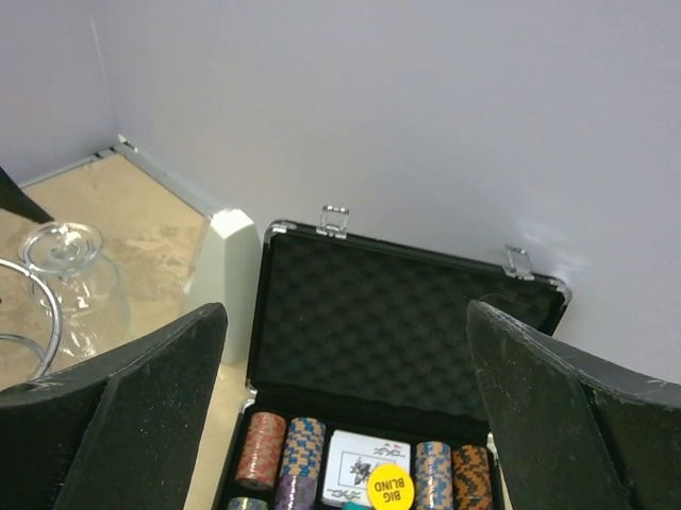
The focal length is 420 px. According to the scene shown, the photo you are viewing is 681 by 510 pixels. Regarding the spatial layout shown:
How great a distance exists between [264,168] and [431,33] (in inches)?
11.96

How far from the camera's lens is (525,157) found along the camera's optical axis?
38.2 centimetres

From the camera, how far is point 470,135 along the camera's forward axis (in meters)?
0.401

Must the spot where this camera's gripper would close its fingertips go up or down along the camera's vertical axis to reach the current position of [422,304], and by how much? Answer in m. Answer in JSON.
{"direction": "down", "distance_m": 0.025}

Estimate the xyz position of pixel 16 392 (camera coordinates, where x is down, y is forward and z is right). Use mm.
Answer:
(22, 70, -56)

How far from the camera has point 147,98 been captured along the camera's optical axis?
0.682 meters

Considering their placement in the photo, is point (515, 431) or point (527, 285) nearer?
point (515, 431)

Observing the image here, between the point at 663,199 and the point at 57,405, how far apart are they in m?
0.408

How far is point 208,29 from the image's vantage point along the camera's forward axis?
527 millimetres

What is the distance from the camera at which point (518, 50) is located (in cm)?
34.2

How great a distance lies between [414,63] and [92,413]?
0.405 meters

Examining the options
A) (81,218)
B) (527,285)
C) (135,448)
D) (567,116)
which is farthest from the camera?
(81,218)

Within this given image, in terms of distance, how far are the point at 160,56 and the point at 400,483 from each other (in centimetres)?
65.4

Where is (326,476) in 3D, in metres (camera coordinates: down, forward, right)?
(0.224, 0.433, -0.024)

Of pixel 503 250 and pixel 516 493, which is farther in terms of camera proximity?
pixel 503 250

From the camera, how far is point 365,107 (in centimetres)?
45.2

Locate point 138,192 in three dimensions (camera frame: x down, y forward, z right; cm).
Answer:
(-11.5, 69.5, -35.1)

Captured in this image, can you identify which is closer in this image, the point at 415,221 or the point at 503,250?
the point at 503,250

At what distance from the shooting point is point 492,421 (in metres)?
0.123

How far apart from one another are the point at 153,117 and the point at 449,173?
52.9cm

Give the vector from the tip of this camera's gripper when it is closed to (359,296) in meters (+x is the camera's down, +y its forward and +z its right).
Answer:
(0.018, 0.272, 0.012)

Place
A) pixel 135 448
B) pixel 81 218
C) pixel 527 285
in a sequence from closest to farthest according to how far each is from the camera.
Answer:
pixel 135 448
pixel 527 285
pixel 81 218

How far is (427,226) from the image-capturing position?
1.582 ft

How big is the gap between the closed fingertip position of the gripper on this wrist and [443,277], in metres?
0.271

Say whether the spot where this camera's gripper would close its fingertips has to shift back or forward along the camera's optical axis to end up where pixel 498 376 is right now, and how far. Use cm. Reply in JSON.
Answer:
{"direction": "back", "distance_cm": 3.2}

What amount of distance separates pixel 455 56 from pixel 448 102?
4.0 centimetres

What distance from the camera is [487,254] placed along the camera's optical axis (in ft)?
1.484
